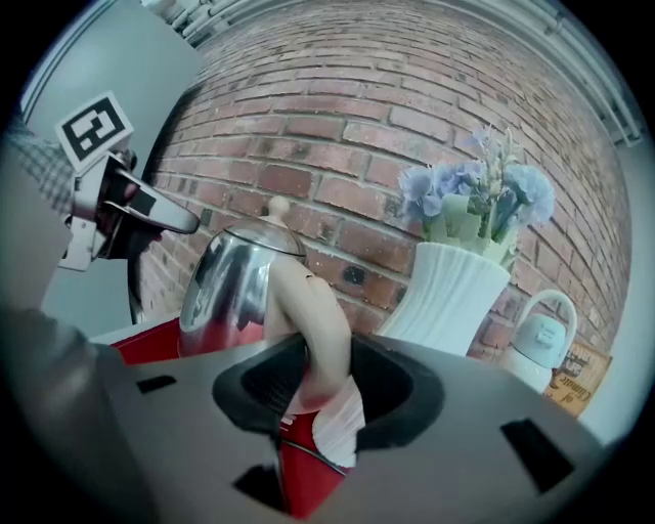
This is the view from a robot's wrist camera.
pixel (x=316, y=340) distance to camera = 9.6 centimeters.
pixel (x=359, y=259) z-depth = 22.5 centimeters.
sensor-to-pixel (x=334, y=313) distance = 10.3 centimeters.
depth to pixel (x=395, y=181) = 20.7 centimeters.
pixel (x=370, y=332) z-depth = 22.5 centimeters.
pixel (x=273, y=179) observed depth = 25.1 centimeters.
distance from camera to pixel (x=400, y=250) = 21.1 centimeters.
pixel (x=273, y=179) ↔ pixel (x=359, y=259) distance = 20.5 centimeters.
